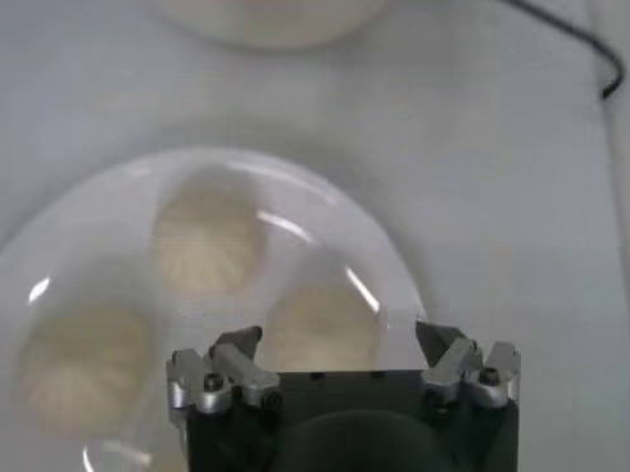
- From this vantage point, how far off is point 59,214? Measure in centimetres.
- 30.1 centimetres.
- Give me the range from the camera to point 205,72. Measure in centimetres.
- 37.0 centimetres.
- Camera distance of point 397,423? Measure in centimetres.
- 13.5 centimetres.
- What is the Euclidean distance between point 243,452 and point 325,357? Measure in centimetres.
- 18.3 centimetres.
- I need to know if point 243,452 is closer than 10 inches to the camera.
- Yes.
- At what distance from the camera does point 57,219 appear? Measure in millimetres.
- 301 millimetres.
